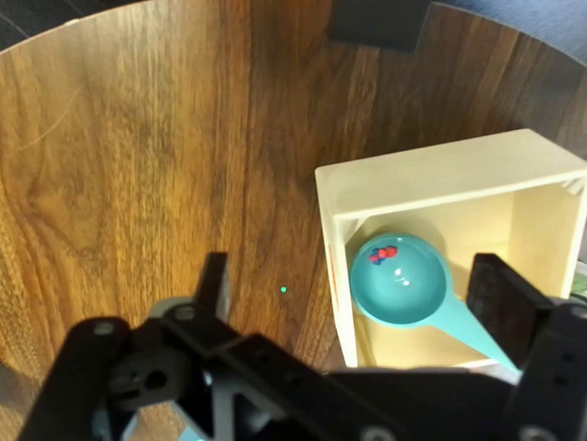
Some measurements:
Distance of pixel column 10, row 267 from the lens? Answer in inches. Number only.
11.6
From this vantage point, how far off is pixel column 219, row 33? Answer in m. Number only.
0.236
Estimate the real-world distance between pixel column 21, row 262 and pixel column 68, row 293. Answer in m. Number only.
0.038
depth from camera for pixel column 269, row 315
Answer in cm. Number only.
34.0
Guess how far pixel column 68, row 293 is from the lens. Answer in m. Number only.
0.311
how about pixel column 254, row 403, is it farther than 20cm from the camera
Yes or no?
No.
